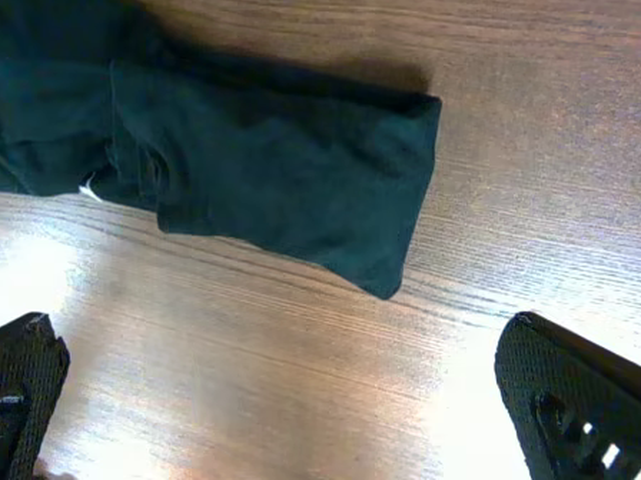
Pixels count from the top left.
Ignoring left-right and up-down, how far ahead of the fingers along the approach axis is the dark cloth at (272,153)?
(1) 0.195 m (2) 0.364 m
1
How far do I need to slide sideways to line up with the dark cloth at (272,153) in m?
Left: 0.005 m.
